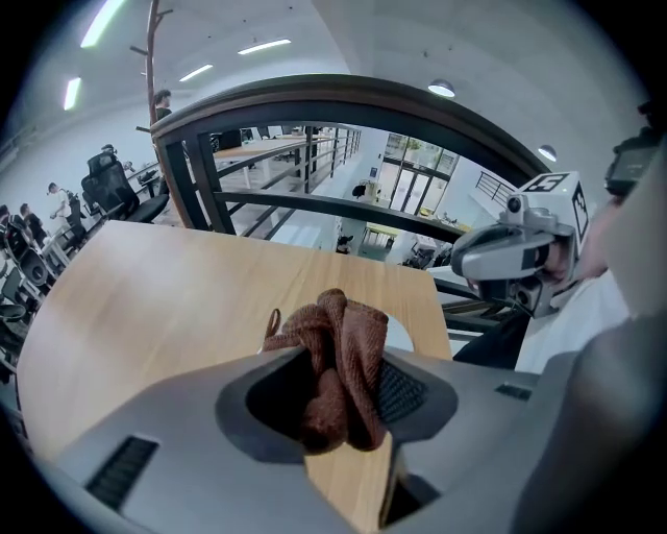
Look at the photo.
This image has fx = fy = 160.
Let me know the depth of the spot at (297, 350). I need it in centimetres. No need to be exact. ~9 cm
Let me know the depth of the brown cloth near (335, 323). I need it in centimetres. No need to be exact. ~10 cm
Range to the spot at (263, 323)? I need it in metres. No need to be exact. ~0.18 m
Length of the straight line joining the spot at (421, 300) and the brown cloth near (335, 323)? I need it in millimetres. ~176 mm
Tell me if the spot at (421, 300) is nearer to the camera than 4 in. Nope
